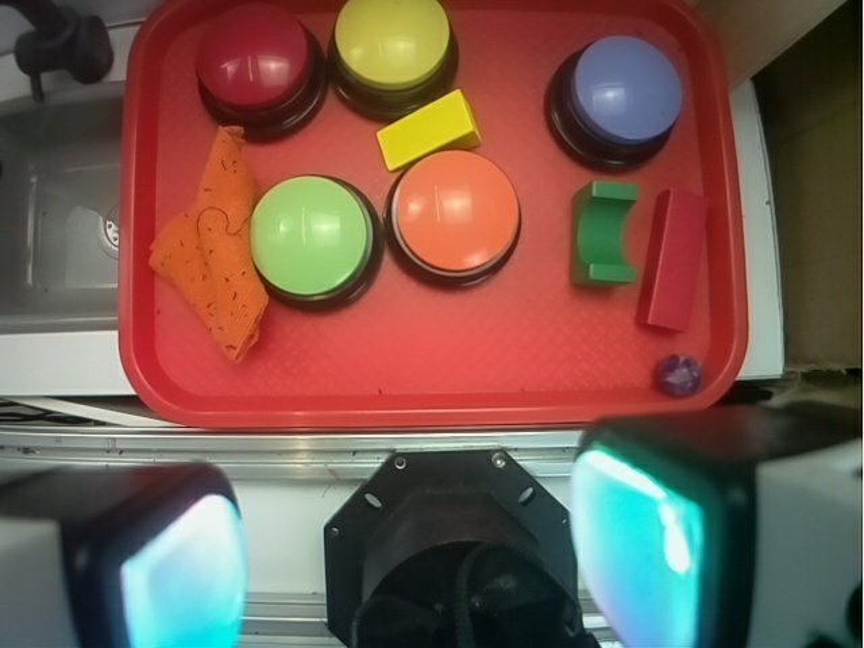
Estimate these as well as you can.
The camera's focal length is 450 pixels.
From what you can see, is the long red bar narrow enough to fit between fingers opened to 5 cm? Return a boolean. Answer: True
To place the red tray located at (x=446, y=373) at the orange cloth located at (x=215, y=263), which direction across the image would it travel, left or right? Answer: Left
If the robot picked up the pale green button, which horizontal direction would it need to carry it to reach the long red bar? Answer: Right
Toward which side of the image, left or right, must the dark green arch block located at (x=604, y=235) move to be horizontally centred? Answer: Left
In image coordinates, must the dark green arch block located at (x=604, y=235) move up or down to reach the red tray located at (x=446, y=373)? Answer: Down
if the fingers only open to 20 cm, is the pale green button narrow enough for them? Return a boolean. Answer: True
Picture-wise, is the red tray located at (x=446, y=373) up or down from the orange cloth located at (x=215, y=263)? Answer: Down
